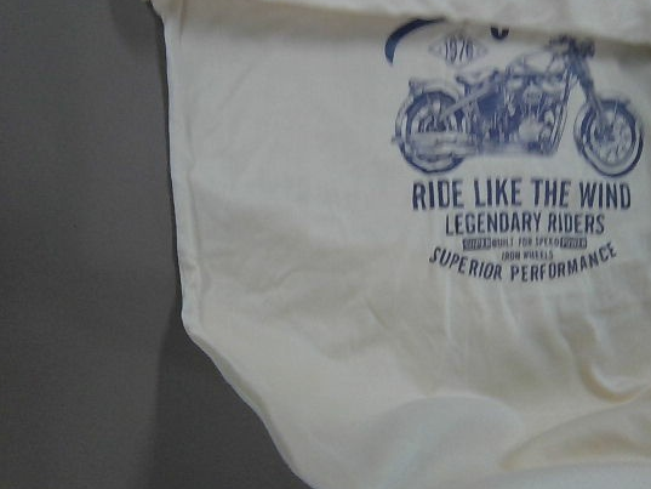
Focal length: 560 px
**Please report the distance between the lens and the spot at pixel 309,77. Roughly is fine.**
32 centimeters

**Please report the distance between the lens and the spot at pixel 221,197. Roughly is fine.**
31 centimeters

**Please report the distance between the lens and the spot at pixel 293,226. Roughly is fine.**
32 centimeters

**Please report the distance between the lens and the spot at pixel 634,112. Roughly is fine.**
38 centimeters

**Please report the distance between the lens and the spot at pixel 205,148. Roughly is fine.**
31 centimeters

